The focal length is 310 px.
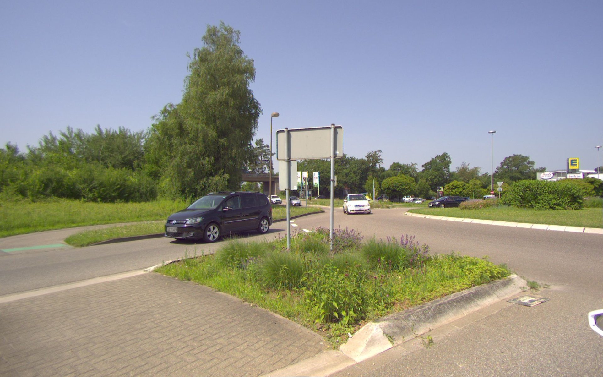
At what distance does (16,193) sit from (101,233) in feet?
53.5

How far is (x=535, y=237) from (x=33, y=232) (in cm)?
1919

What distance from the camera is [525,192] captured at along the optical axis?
718 inches

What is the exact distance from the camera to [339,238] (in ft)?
25.3

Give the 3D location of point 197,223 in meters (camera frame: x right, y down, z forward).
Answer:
(-3.56, 1.06, 10.31)

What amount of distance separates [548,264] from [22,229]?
18.9 m

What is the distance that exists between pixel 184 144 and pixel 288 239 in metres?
24.7

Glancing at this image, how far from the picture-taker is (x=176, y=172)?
30.6 m

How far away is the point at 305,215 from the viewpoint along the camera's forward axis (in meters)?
20.5

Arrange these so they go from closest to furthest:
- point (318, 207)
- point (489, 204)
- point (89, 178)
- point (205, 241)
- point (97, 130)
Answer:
point (205, 241) < point (489, 204) < point (89, 178) < point (318, 207) < point (97, 130)

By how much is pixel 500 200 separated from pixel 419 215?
20.5 ft

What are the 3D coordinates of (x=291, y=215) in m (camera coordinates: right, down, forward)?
(-0.79, 1.60, 20.68)

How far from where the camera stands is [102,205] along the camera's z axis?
71.2 ft

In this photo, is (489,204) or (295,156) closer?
(295,156)

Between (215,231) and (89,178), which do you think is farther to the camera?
(89,178)

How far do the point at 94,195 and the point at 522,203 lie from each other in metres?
29.8

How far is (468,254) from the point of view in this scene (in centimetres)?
734

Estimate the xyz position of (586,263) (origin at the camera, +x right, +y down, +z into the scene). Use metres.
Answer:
(5.61, 1.39, 6.15)

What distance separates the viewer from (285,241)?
7.74 m

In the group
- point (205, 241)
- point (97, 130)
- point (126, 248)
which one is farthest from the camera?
point (97, 130)

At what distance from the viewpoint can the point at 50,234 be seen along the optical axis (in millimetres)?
12749

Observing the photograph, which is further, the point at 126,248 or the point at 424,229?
the point at 424,229

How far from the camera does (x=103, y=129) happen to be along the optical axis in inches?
2472
